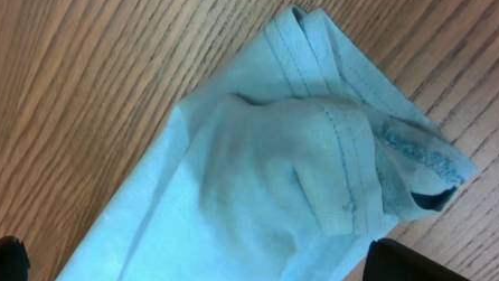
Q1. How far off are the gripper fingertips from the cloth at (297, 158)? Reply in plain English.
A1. Straight-line range from the fingertips to the cloth at (297, 158): 8.0 cm.

